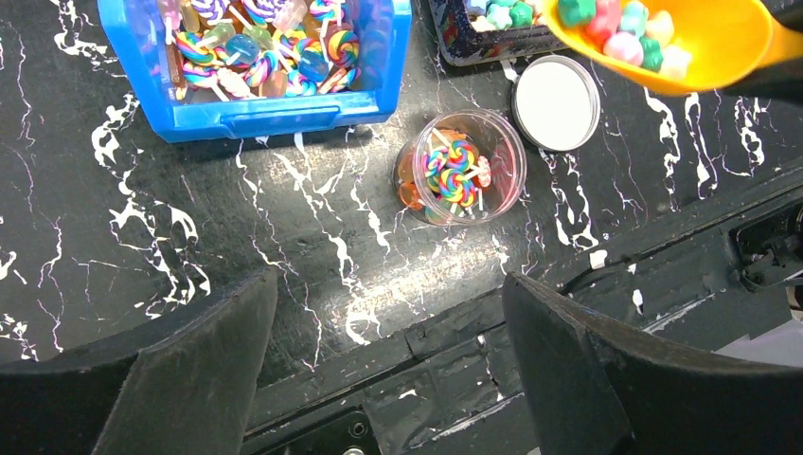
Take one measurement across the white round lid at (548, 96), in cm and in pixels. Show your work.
Physical size ~ 8.6 cm
Endpoints: (523, 71), (589, 137)
Apparent size = sqrt((589 - 523)**2 + (137 - 71)**2) = 93 px
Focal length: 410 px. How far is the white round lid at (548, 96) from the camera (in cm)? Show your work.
Depth = focal length * physical size / apparent size = 410 * 8.6 / 93 = 37.9 cm
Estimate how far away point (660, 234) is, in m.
0.403
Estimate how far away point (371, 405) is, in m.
0.330
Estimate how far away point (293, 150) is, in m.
0.314
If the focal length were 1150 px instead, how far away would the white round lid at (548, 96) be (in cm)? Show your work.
Depth = focal length * physical size / apparent size = 1150 * 8.6 / 93 = 106.3 cm
